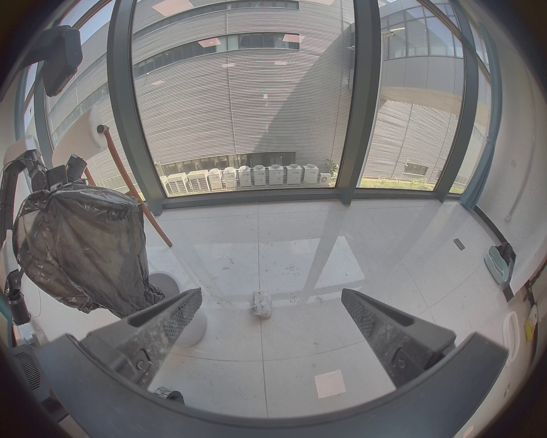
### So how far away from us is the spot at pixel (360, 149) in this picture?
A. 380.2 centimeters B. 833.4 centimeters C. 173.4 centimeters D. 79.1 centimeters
D

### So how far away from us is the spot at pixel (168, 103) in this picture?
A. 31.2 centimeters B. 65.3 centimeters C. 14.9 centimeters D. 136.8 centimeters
B

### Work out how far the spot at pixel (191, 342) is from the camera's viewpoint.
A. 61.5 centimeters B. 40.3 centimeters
B

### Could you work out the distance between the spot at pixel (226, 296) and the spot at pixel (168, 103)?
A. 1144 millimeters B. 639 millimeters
A

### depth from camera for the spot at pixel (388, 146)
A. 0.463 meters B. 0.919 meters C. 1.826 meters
B

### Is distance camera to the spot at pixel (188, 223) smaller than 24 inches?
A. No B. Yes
A

